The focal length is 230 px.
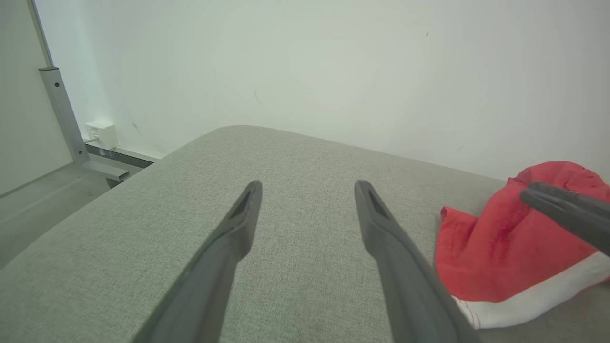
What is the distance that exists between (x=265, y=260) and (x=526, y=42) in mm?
717

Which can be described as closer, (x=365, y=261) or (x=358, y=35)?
(x=365, y=261)

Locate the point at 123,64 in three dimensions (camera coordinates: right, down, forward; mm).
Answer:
(-589, -381, 715)

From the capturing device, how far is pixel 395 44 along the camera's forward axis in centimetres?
54.8

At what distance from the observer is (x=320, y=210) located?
0.29 metres

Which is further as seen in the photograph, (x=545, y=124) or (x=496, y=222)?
(x=545, y=124)

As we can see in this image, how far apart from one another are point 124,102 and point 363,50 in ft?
2.66

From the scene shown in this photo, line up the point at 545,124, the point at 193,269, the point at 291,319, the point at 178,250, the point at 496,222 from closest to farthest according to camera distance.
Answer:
the point at 193,269 → the point at 291,319 → the point at 178,250 → the point at 496,222 → the point at 545,124

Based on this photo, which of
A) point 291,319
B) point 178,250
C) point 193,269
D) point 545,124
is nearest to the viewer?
point 193,269

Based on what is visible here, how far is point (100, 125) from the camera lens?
82.2 cm

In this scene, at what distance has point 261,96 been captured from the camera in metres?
0.67

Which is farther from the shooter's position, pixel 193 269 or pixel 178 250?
pixel 178 250

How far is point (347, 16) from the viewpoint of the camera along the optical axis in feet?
1.78

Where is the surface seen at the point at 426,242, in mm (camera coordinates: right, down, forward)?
(139, 71, 262)

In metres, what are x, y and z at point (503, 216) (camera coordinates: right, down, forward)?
(0.244, 0.043, 0.274)

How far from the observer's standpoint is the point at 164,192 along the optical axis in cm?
29.5

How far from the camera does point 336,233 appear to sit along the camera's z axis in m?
0.26

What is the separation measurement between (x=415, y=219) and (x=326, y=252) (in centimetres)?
13.4

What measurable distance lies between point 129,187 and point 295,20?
0.53 meters

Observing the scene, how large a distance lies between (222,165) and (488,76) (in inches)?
25.16

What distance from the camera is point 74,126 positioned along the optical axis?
2.324ft

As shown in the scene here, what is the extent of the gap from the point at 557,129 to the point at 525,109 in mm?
102

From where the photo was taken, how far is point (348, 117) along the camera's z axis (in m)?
0.65
